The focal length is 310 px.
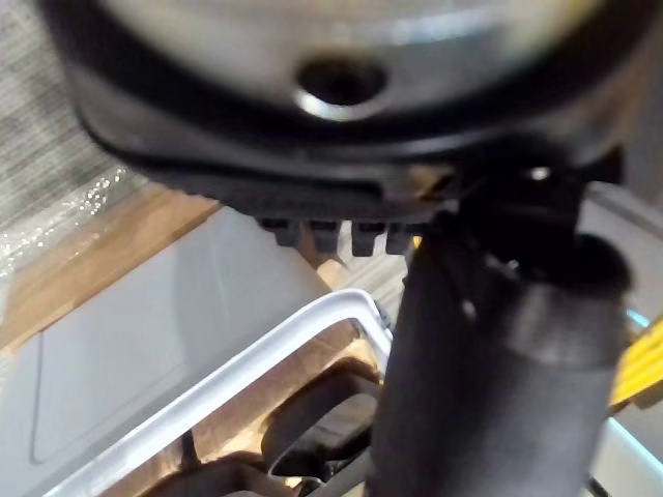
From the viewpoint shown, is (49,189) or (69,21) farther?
(49,189)

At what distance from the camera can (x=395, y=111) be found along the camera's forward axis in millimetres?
50

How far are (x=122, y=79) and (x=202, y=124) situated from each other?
13 millimetres

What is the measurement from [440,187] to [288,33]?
36 millimetres

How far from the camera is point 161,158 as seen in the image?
0.189 feet

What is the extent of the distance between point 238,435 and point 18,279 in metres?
0.607

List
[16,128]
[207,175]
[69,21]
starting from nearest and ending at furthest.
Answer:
[69,21]
[207,175]
[16,128]

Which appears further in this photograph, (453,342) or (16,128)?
(16,128)

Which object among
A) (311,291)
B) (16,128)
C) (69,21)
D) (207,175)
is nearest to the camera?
(69,21)

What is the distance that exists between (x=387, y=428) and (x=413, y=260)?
0.122ft

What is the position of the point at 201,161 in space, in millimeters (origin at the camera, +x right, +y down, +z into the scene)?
(-27, -20, 58)

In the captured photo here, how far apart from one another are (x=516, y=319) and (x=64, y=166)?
2.657 ft

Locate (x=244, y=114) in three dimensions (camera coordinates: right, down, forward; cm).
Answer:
(-1.7, -2.5, 5.2)

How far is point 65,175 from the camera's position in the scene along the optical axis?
0.599 m

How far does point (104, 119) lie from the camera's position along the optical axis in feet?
0.168

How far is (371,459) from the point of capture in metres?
0.076

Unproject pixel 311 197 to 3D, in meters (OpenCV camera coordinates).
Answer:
(-0.008, -0.016, 0.071)

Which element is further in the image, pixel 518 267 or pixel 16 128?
pixel 16 128

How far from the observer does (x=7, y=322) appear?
55.7cm

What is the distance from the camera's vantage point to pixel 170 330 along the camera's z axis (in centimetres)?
38.4

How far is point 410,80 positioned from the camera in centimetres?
4.7

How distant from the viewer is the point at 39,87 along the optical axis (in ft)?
1.640
